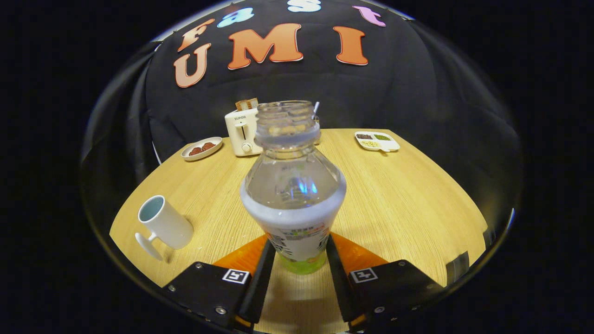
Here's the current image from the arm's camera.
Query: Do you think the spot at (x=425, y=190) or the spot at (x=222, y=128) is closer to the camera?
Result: the spot at (x=425, y=190)
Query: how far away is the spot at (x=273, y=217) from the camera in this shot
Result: around 0.071 metres
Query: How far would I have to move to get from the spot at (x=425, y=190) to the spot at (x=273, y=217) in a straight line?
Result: around 0.346 metres
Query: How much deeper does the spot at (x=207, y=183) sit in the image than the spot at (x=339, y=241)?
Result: around 0.225 metres
